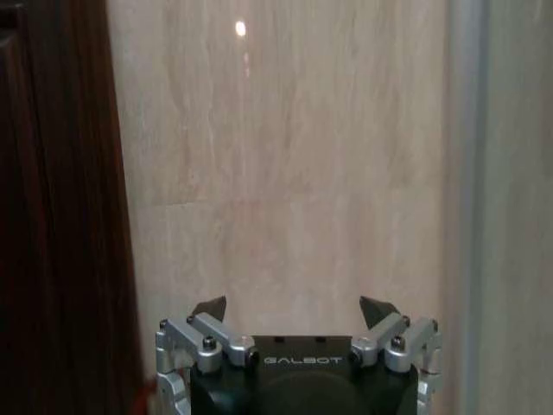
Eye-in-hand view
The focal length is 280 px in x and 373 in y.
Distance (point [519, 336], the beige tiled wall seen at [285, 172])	42.7 cm
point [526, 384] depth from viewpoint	44.7 cm
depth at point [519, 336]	43.9 cm
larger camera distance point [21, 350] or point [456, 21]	Point [21, 350]
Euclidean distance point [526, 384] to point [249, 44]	60.0 cm
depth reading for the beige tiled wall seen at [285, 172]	41.5 cm
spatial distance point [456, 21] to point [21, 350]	86.1 cm
